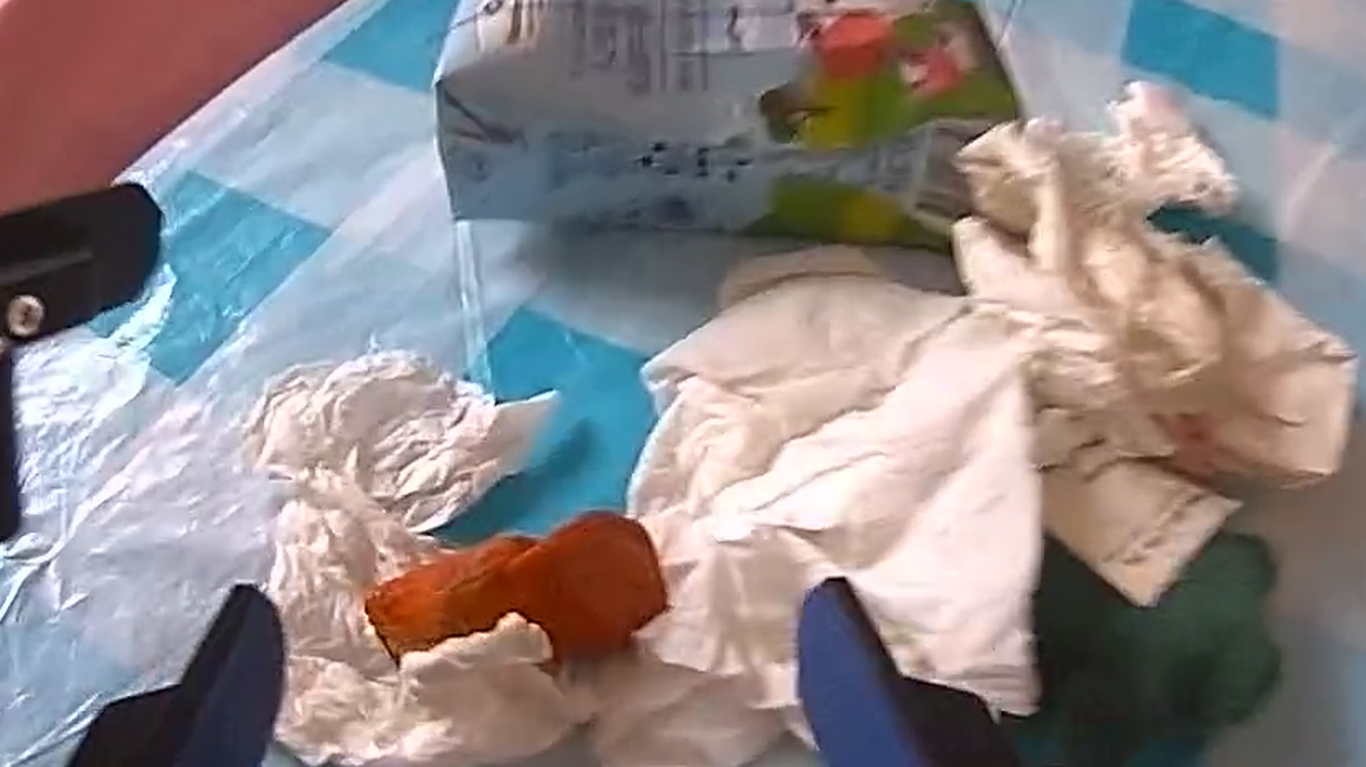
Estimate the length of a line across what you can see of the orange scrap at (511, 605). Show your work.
True size ≈ 4.7 cm
Edges: (377, 637), (661, 570)
Apparent size = sqrt((661 - 377)^2 + (637 - 570)^2) = 292 px
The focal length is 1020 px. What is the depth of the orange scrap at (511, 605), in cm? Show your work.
Distance = focal length * true size / apparent size = 1020 * 4.7 / 292 = 16.4 cm
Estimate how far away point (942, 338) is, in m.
0.190
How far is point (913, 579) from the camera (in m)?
0.142
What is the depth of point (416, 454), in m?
0.194
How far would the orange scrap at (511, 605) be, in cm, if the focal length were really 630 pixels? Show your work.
Distance = focal length * true size / apparent size = 630 * 4.7 / 292 = 10.1 cm
